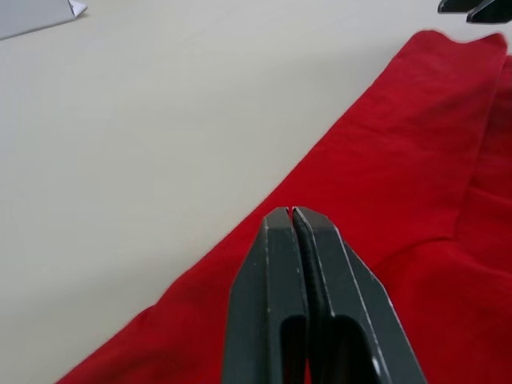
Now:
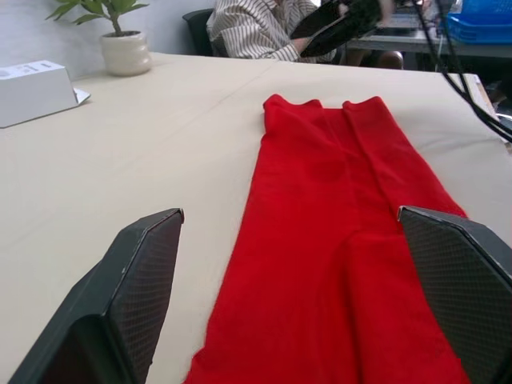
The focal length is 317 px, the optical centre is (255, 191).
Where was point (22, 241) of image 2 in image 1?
[17, 145]
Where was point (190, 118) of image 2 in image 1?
[196, 28]
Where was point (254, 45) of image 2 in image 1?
out of view
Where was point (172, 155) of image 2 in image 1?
[173, 64]
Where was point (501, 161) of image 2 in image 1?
out of view
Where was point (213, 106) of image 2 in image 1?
[221, 16]
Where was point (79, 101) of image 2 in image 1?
[75, 13]
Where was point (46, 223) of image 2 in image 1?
[41, 129]
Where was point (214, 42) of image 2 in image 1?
out of view
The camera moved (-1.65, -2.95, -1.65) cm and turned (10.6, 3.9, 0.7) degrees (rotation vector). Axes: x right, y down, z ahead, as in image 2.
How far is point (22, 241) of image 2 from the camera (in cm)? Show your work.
In image 1: (17, 145)
Lens distortion: small
With the camera's turn undone = (17, 145) rotated by (-10.6, -3.9, -0.7) degrees = (-16, 206)
Shift in x = -16 − 22 = -38 px
Pixels from centre = -16 − 255 = -271 px
Depth = (focal length × move right − pixels from centre × move ahead) / shift = (317 × (-1.65) − (-271) × (-1.65)) / (-38) = (-523.05 − 447.15) / (-38) = -970.2 / (-38) = 25.5 cm
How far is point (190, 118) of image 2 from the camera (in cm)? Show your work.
In image 1: (196, 28)
Lens distortion: small
With the camera's turn undone = (196, 28) rotated by (-10.6, -3.9, -0.7) degrees = (177, 95)
Shift in y = 95 − 118 = -23 px
Pixels from centre = 95 − 191 = -96 px
Depth = (focal length × move down − pixels from centre × move ahead) / shift = (317 × (-2.95) − (-96) × (-1.65)) / (-23) = (-935.15 − 158.4) / (-23) = -1093.55 / (-23) = 47.5 cm
